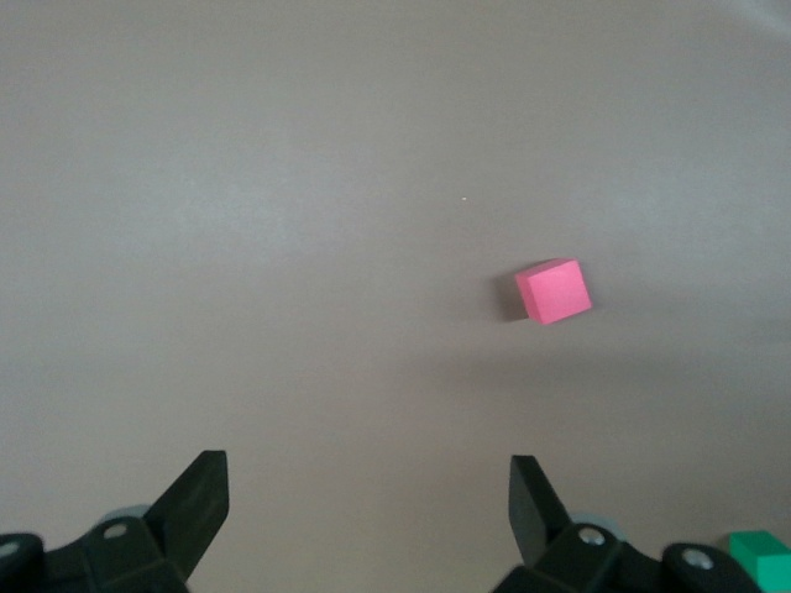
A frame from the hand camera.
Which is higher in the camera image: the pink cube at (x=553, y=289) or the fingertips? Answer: In the camera image, the pink cube at (x=553, y=289) appears higher than the fingertips.
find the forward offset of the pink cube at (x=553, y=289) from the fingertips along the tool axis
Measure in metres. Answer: 0.386 metres in the pointing direction.
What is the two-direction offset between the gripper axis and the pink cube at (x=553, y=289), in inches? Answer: It's 7.3 inches right and 1.7 inches up.
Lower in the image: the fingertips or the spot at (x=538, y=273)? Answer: The fingertips are lower in the image.
